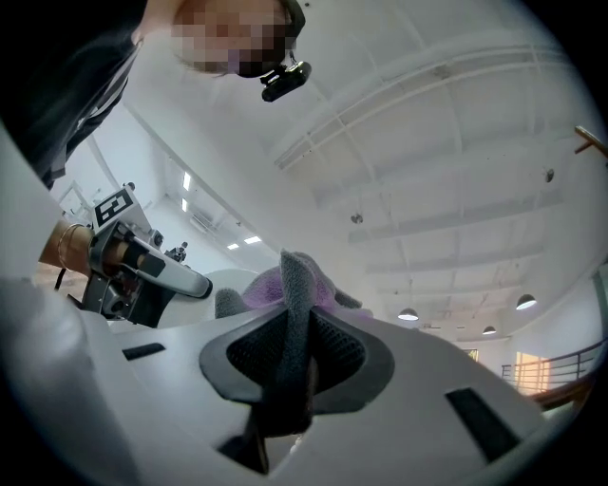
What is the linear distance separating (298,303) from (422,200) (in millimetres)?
3153

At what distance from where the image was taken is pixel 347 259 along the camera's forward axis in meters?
3.775

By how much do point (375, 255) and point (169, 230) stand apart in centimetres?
755.8

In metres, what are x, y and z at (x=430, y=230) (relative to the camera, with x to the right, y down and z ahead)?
(2.767, -0.178, 2.445)

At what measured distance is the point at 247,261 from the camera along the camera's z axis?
595.4 cm

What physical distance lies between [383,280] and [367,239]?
193.9cm

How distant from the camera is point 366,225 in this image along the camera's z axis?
10.601ft

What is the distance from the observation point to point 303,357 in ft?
0.283

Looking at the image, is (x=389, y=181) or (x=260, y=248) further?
(x=260, y=248)

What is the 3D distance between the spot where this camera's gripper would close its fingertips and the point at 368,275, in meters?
5.105

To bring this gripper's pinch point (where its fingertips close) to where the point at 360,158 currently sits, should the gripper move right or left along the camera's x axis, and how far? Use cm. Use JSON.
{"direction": "right", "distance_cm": 99.5}

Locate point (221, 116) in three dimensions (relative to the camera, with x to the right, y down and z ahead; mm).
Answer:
(-1365, -2119, 1844)

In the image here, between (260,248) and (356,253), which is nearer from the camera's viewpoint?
(356,253)

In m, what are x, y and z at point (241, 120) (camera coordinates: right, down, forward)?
(-1.061, -2.134, 2.041)

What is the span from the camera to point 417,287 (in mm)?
3759

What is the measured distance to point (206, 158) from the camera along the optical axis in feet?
5.693

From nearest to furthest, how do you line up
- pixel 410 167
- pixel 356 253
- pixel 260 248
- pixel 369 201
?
1. pixel 410 167
2. pixel 369 201
3. pixel 356 253
4. pixel 260 248

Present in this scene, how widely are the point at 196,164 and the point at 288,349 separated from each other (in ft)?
7.927

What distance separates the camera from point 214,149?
1.802 metres

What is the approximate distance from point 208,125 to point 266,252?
4.318 metres

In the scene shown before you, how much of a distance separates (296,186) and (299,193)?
0.147 m

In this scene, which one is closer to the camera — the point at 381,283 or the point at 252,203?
the point at 252,203

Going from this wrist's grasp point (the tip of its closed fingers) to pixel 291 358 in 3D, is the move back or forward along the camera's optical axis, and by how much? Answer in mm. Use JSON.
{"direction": "back", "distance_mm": 21}

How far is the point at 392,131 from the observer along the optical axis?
1.561 meters

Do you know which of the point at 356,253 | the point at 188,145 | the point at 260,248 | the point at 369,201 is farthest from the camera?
the point at 260,248

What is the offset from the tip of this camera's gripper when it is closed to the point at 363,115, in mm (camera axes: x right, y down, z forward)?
(803, -1624, 1302)

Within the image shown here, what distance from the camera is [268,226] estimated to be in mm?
2379
